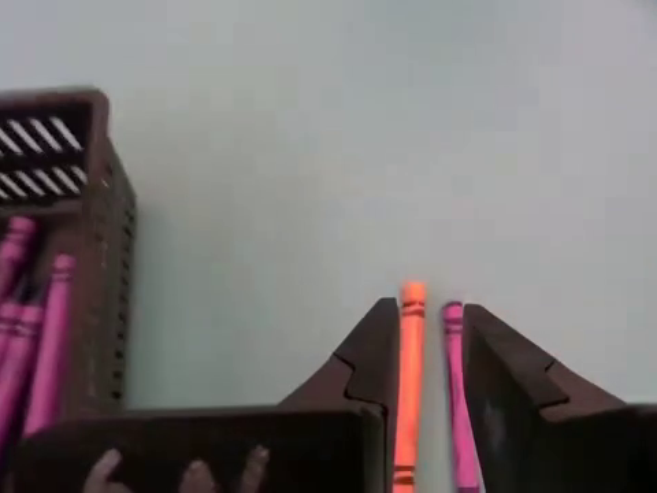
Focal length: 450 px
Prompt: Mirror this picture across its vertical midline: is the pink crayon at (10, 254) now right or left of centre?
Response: Right.

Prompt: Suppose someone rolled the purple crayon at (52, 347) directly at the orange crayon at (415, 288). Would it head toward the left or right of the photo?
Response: Right.

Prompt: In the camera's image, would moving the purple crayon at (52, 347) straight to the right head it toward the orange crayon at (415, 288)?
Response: Yes.

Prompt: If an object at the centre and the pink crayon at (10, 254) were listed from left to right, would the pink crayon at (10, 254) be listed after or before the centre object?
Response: Before.

